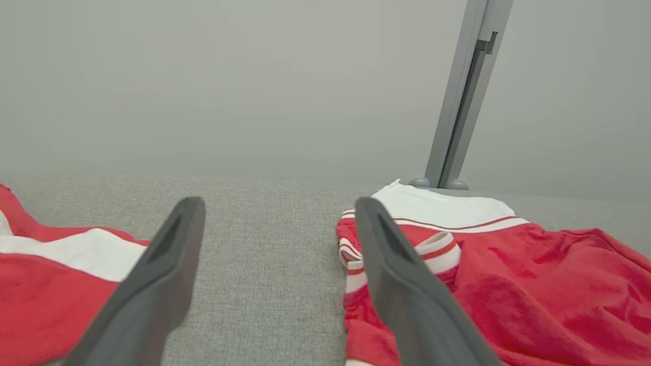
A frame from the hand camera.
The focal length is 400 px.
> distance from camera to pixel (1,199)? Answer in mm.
Looks like 265 millimeters.
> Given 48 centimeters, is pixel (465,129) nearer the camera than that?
nope
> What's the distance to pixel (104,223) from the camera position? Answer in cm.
Depth: 31.4 centimeters.
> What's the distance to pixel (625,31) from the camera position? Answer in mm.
I'd estimate 632 millimeters.
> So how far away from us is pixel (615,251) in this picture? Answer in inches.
Approximately 12.3 inches.
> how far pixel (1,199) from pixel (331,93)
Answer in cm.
Around 49.7 centimeters.
